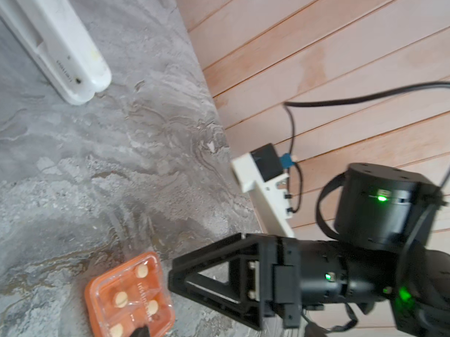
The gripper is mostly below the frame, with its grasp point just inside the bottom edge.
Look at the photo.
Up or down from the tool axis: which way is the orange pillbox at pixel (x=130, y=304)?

It's down.

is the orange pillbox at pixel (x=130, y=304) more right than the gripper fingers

no

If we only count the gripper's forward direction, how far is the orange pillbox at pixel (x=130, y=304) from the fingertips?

Something like 80mm.

